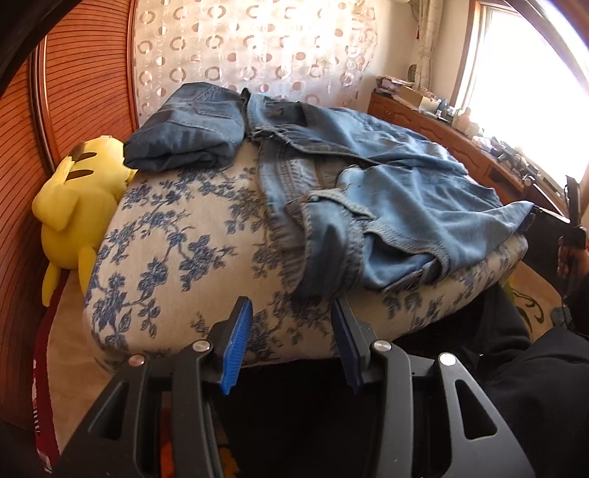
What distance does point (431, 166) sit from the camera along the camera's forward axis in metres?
0.323

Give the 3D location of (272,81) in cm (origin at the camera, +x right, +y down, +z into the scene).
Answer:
(-18.1, -147.7, 165.6)

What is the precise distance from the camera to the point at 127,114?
762 millimetres

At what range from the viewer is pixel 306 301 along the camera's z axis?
0.153 meters

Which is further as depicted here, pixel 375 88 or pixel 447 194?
pixel 375 88

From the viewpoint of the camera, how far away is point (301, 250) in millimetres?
181

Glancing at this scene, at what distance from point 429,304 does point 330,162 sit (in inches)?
8.19

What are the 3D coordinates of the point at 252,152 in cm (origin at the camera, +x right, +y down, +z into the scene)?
(-5.7, -13.1, 30.0)

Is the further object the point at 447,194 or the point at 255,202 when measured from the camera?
the point at 447,194

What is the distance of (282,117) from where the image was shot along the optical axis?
1.206 ft

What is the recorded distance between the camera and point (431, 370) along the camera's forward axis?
61 millimetres

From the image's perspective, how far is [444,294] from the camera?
0.170 meters

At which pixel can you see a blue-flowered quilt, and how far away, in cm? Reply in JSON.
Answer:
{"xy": [184, 250], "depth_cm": 17.0}

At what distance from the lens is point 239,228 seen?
0.194 meters

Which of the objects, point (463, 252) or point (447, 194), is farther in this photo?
point (447, 194)

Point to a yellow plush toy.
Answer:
(81,195)

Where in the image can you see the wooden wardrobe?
[74, 92]

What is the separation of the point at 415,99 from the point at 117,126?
209.9 centimetres

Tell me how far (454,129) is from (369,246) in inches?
74.98

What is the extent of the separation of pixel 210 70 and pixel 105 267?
2053 mm
